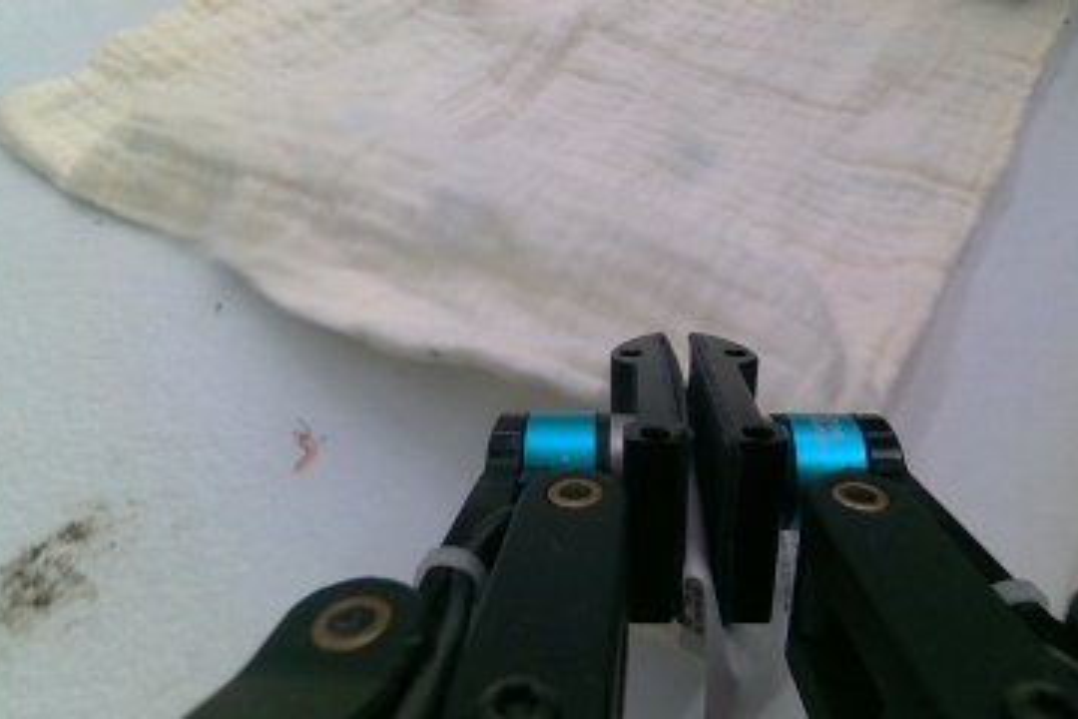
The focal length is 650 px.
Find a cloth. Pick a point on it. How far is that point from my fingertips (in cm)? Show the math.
Where the fingertips would meet: at (673, 396), depth ≈ 11.2 cm
Cloth: at (513, 184), depth ≈ 17.2 cm
Ahead = object depth - fingertip depth = 17.2 - 11.2 = 6.0 cm
Right of the fingertips ≈ -3.7 cm
Down from the fingertips ≈ -5.3 cm
Distance = √(ahead² + right² + down²) = √(6.0² + (-3.7)² + (-5.3)²) = 8.8 cm
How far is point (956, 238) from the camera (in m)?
0.17
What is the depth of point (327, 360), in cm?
16.0
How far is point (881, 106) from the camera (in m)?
0.21
